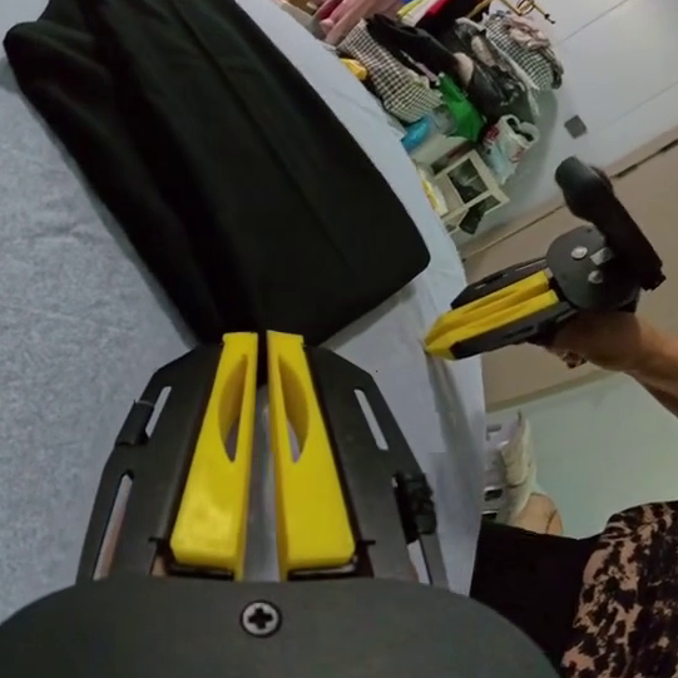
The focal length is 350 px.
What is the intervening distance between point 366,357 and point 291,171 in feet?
0.486

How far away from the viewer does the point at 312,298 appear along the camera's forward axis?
0.208 m

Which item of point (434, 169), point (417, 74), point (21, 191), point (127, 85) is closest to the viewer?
point (21, 191)

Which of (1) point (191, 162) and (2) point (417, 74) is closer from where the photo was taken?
(1) point (191, 162)

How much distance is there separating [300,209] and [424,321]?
0.569ft

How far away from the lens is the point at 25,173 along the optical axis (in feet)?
0.374

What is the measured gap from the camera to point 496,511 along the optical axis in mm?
1419

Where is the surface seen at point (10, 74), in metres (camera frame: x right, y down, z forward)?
(-0.188, -0.168, 0.114)

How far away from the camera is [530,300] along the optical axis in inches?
10.22

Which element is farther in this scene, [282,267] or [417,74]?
[417,74]

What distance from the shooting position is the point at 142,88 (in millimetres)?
163

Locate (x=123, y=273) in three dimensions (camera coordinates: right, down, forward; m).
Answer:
(-0.098, -0.031, 0.141)

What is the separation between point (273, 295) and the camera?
185 mm

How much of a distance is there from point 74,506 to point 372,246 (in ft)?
0.851

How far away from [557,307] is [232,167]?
0.815ft

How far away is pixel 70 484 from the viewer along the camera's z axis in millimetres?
97

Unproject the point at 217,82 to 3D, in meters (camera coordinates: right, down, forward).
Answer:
(-0.086, -0.207, 0.226)

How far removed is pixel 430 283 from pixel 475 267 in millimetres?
1886

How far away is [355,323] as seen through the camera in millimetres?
257

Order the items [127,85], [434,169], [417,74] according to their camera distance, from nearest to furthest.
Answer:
[127,85]
[417,74]
[434,169]

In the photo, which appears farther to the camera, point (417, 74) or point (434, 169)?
point (434, 169)

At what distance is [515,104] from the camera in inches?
55.40

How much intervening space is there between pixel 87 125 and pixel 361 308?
205 millimetres
